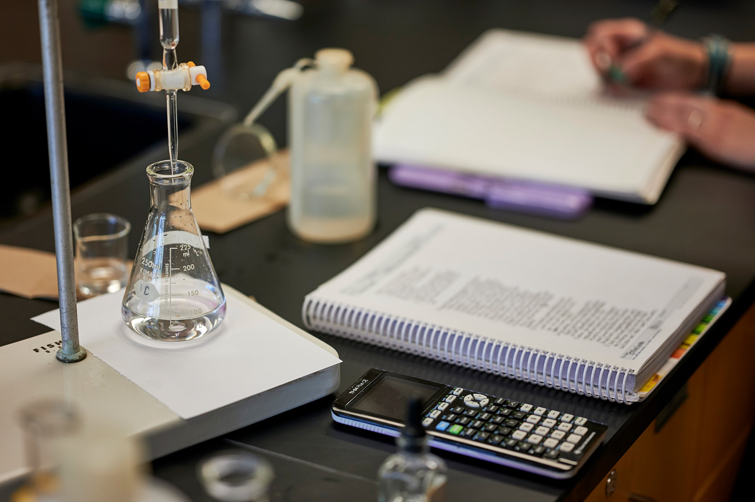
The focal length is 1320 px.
How far is the graphing calculator near (472, 423) from where the picture was taken?

900 mm

Which has the larger distance to the camera, the brown cardboard piece near (233, 200) or the spiral notebook near (520, 305)?

The brown cardboard piece

Does point (433, 260) fall at a range of less than 600 mm from the camera? Return a boolean.

False

What's the distance to point (364, 133) from the camera position?

1161 mm

Does point (226, 266) lie farther from the camera than the erlenmeyer flask near (172, 266)? Return a boolean.

True

How far are point (433, 260) and the brown cardboard piece near (233, 200) from each other?

245 mm

What's the straight distance from point (364, 133) over to the graphing calculator near (472, 423)?

351 mm

